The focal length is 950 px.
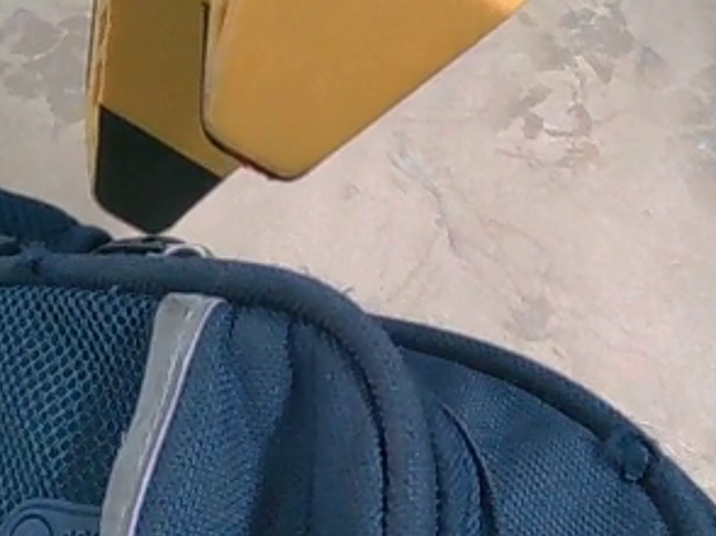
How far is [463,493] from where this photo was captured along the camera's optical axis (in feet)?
0.347

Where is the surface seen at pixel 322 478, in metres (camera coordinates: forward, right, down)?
(0.105, -0.004, 0.024)

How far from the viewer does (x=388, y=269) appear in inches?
14.46

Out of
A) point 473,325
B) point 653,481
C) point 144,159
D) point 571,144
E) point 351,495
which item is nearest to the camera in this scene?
point 351,495

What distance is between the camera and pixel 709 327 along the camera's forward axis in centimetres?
36.0

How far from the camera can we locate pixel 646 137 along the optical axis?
1.445ft

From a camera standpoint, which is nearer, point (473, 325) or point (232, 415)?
point (232, 415)

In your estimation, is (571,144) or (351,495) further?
(571,144)

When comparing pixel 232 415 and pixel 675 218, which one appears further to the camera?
pixel 675 218

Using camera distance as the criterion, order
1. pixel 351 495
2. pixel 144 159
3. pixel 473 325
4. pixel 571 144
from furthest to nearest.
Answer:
pixel 571 144, pixel 473 325, pixel 144 159, pixel 351 495

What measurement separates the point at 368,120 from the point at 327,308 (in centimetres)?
2.6

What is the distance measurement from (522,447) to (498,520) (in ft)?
0.048

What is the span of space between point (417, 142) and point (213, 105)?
0.304m

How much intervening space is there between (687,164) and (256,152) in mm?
343

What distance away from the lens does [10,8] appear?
1.541ft

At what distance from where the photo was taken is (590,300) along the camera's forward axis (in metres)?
0.364

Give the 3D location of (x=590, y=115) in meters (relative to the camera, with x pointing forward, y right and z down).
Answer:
(0.447, 0.108, -0.069)

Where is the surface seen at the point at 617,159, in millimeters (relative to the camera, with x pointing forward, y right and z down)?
(427, 115, -47)

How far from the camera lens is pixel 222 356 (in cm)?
12.0

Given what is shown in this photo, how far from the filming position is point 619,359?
0.345 m

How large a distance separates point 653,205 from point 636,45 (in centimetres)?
12.3

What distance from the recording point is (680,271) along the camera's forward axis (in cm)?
37.9

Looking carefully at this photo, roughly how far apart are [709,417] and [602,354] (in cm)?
4.4
